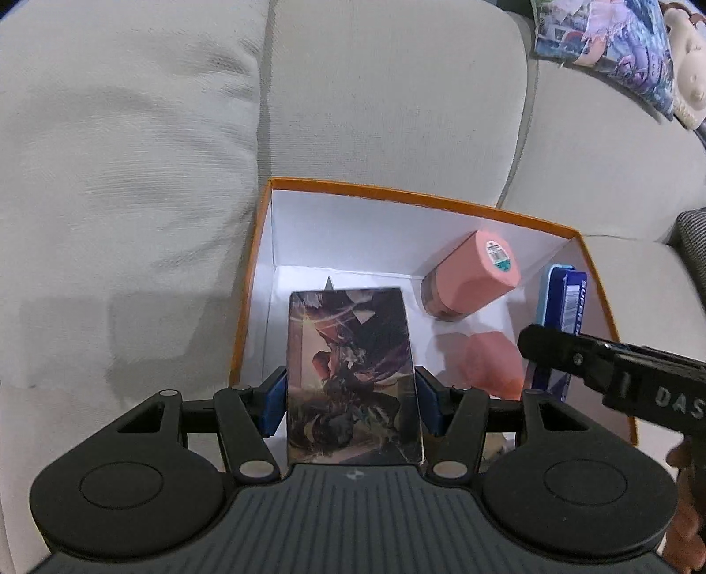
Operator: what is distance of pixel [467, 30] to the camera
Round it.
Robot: 10 in
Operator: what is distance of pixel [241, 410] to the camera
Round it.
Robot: 3 in
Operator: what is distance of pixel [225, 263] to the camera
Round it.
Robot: 9 in
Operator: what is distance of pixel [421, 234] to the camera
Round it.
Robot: 11 in
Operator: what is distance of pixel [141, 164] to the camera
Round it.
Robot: 7 in
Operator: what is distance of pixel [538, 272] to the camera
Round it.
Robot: 13 in
